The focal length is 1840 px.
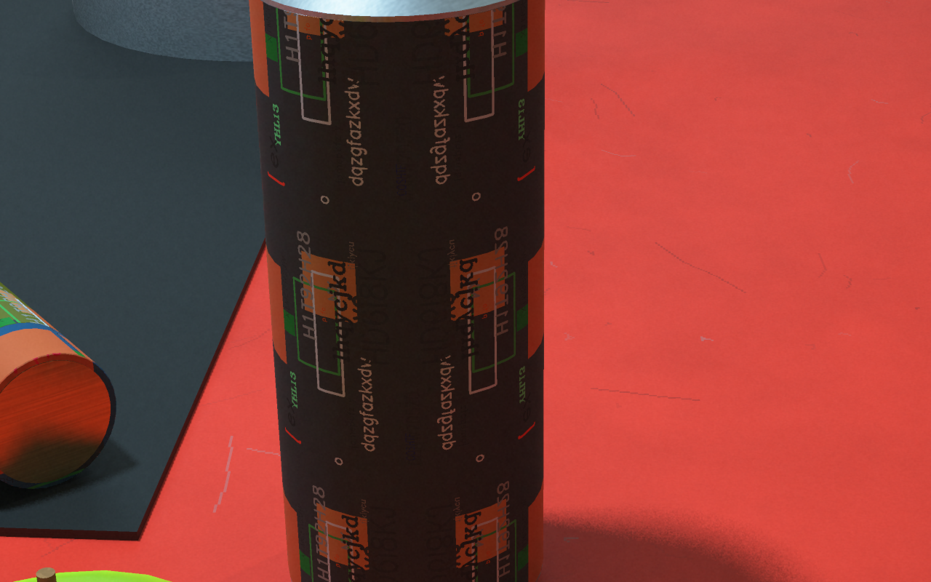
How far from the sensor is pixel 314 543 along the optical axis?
360 millimetres

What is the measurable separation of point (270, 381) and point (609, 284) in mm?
104

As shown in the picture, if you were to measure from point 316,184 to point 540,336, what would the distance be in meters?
0.058

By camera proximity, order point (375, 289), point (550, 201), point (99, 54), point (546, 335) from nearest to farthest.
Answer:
point (375, 289)
point (546, 335)
point (550, 201)
point (99, 54)

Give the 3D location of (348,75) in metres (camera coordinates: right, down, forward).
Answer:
(-0.020, -0.036, 0.311)

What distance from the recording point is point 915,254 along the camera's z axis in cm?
52.6

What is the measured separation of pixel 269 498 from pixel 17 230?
171 millimetres

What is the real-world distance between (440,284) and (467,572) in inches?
2.48

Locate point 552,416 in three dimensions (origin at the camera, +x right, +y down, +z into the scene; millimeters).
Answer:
(21, 30, 445)

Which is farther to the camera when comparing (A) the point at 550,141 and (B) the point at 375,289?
(A) the point at 550,141

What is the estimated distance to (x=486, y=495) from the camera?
1.153 ft

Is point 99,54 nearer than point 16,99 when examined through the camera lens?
No

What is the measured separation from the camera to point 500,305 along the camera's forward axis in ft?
1.103

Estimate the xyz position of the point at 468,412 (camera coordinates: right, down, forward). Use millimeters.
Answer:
(0, 22, 341)

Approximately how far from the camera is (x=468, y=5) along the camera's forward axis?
30.9cm

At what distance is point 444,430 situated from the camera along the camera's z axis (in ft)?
1.119

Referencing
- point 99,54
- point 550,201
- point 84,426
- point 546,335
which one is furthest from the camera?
point 99,54

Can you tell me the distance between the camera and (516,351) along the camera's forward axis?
0.344m

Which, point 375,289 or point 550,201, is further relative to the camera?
point 550,201

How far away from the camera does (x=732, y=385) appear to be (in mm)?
458

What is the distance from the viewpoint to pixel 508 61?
1.043 feet

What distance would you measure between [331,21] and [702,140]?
317 mm
